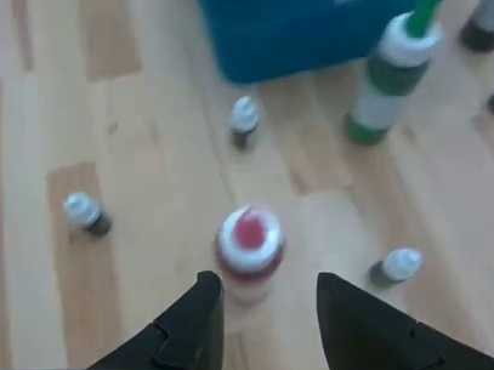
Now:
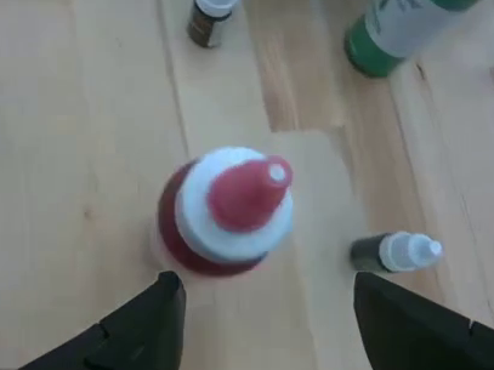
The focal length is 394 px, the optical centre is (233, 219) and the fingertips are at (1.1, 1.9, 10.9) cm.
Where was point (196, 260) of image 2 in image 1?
[234, 277]
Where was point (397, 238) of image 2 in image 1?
[392, 254]
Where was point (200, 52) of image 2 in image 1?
[242, 154]
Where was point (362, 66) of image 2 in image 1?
[358, 139]
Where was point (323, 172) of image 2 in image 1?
[340, 219]
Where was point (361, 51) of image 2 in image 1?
[353, 131]
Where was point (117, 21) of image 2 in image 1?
[187, 146]
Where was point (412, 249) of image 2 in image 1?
[400, 260]
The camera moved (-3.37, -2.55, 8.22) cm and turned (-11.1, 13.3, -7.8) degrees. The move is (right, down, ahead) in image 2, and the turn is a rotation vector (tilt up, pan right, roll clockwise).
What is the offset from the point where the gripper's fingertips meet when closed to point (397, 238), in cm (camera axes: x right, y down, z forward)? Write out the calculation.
Match in image 1: (392, 254)
Lens distortion: small
Without the rotation = (392, 254) rotated by (11.1, -13.3, 7.8) degrees = (292, 191)
Shift in x = 292 - 397 = -105 px
Pixels from centre = 292 - 233 = 59 px
Depth = (focal length * move right - pixels from centre * move ahead) / shift = (394 * (-3.37) - 59 * 8.22) / (-105) = (-1327.78 - 484.98) / (-105) = -1812.76 / (-105) = 17.3 cm
Right of the camera = (x - centre x) * depth / focal length = (397 - 233) * 17.3 / 394 = 7.2 cm
Down from the camera = (y - centre y) * depth / focal length = (238 - 219) * 17.3 / 394 = 0.8 cm
Offset = (right, down, depth) - fingertips = (7.2, 0.8, 17.3) - (1.1, 1.9, 10.9) = (6.1, -1.1, 6.4) cm
Would the fingertips close on that exact spot? no
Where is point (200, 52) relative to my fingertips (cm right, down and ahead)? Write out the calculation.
Match in image 1: (242, 154)
Lens distortion: small
Without the rotation = (242, 154) rotated by (11.1, -13.3, 7.8) degrees = (162, 65)
Shift in x = 162 - 200 = -38 px
Pixels from centre = 162 - 233 = -71 px
Depth = (focal length * move right - pixels from centre * move ahead) / shift = (394 * (-3.37) - (-71) * 8.22) / (-38) = (-1327.78 - (-583.62)) / (-38) = -744.16 / (-38) = 19.6 cm
Right of the camera = (x - centre x) * depth / focal length = (200 - 233) * 19.6 / 394 = -1.6 cm
Down from the camera = (y - centre y) * depth / focal length = (52 - 219) * 19.6 / 394 = -8.3 cm
Offset = (right, down, depth) - fingertips = (-1.6, -8.3, 19.6) - (1.1, 1.9, 10.9) = (-2.7, -10.2, 8.7) cm
Would the fingertips close on that exact spot? no
